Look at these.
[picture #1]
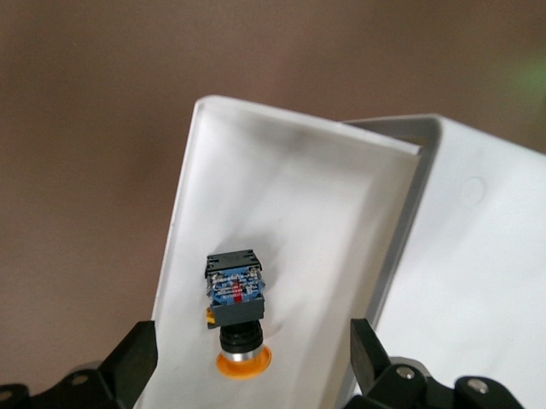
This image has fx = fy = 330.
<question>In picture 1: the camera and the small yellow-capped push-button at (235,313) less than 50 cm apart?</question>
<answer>Yep</answer>
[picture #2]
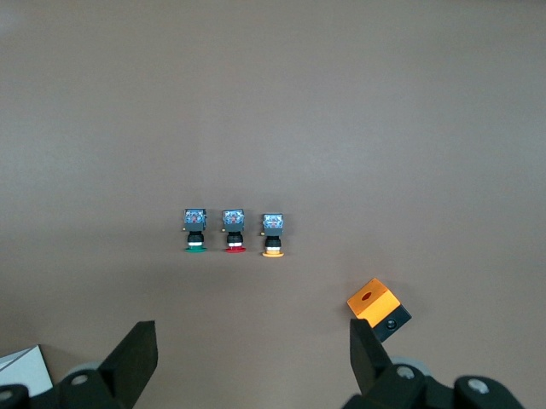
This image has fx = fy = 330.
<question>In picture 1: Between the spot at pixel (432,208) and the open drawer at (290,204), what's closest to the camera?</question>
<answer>The nearer one is the spot at pixel (432,208).</answer>
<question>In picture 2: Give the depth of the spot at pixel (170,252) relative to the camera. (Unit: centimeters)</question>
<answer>Its depth is about 61.7 cm.</answer>
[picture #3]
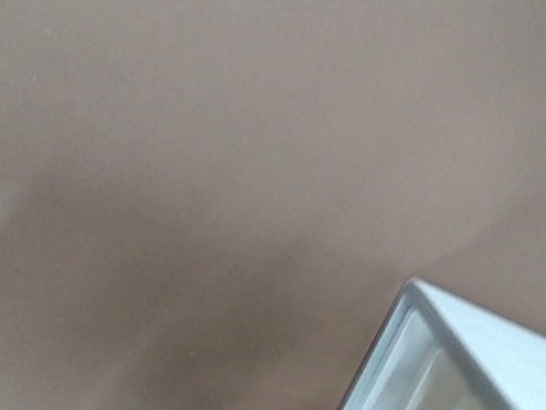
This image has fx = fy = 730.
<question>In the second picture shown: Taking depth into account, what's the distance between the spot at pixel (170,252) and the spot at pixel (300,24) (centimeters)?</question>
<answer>It comes to 48.2 cm.</answer>
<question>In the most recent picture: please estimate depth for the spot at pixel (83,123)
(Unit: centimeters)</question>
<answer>The spot at pixel (83,123) sits about 46.8 cm away.</answer>
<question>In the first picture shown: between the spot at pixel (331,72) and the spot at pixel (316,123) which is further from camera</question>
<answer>The spot at pixel (331,72) is the farther one.</answer>
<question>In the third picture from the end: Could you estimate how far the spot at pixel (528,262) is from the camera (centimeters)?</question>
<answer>It's roughly 19.2 cm from the lens.</answer>
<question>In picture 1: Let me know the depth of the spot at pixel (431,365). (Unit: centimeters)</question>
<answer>Roughly 19.5 cm from the viewpoint.</answer>
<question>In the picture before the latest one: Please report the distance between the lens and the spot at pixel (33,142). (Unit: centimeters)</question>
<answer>Close to 59.7 cm.</answer>
